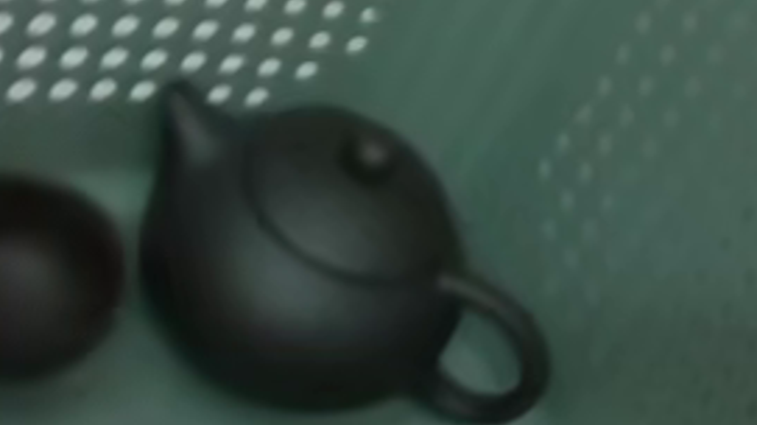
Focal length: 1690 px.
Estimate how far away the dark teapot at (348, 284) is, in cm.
42.1
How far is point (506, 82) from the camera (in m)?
0.461
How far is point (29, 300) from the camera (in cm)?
39.5
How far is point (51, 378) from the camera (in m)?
0.400
